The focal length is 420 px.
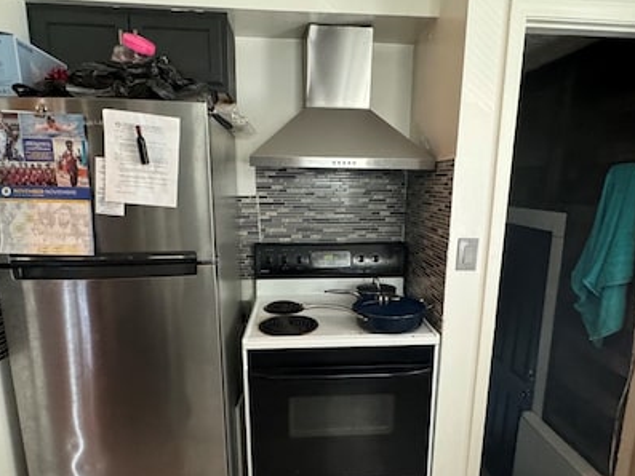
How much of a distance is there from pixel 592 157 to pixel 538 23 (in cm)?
104

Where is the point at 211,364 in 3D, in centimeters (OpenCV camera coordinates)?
(-38, 46, 149)

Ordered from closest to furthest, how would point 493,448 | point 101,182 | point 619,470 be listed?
point 101,182, point 619,470, point 493,448

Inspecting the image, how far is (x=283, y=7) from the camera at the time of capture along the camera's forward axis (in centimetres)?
177

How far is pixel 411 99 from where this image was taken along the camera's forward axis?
2.14 m

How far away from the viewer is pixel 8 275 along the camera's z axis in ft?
4.59

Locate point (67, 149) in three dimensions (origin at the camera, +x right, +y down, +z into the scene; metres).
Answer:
(-0.78, -0.27, 1.34)

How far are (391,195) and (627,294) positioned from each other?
4.02 ft

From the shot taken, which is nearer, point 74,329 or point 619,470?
point 74,329

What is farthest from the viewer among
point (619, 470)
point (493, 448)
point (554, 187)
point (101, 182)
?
point (493, 448)

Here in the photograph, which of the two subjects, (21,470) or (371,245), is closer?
(21,470)

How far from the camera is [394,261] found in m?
2.22

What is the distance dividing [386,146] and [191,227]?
902 mm

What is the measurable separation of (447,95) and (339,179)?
0.68 metres

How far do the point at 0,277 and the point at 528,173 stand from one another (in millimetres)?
2884

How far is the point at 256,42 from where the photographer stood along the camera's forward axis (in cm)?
209

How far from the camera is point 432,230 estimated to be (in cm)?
183

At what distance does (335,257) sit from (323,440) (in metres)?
0.90

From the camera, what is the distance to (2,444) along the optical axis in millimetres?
1475

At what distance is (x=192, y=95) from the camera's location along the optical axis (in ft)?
4.76

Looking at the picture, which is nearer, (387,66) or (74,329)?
(74,329)

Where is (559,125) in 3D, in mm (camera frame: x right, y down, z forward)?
(1445, -664, 2522)

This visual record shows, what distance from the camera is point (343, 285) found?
2.24m
